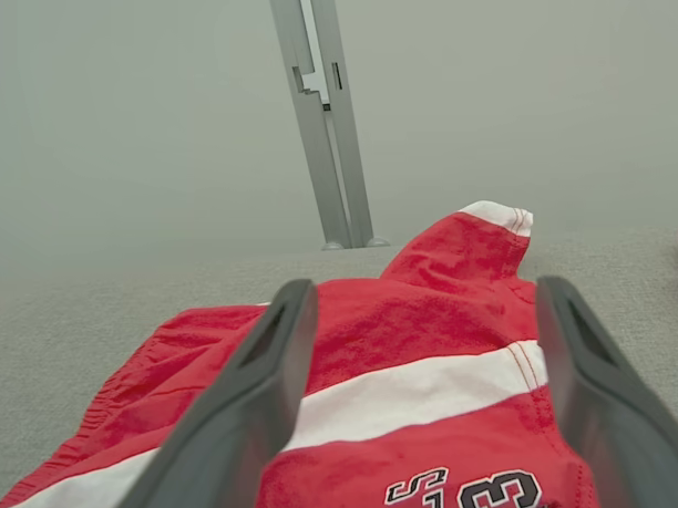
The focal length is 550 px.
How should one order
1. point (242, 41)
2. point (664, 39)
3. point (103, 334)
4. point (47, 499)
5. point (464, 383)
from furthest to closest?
point (242, 41) → point (664, 39) → point (103, 334) → point (464, 383) → point (47, 499)

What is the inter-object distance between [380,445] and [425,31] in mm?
581

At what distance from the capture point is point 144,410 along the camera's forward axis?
28.0 cm

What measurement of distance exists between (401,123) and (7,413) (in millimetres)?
556

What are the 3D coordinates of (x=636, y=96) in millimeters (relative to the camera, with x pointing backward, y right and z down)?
(-660, 384, -203)

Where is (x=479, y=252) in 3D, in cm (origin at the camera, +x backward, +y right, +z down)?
(-38.6, 10.2, 0.0)

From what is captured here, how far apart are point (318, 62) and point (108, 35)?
11.59 inches

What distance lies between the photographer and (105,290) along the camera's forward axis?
529mm

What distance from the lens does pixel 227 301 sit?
1.487 feet

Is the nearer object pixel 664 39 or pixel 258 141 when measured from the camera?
pixel 664 39

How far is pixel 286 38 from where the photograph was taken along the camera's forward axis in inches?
28.81

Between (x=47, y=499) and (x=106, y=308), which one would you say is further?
(x=106, y=308)

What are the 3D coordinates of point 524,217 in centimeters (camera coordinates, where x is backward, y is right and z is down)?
(-40.1, 14.2, -2.7)

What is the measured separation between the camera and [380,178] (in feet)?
2.604

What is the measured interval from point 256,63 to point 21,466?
575mm

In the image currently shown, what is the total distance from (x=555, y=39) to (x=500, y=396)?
555mm

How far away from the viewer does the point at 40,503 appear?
9.29 inches

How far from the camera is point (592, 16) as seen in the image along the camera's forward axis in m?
0.632

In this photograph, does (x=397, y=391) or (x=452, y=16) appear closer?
(x=397, y=391)

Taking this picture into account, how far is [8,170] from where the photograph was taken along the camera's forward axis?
36.36 inches

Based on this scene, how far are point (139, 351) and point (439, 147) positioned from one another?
52.5 cm

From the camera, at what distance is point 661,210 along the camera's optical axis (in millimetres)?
717

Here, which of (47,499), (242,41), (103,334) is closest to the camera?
(47,499)
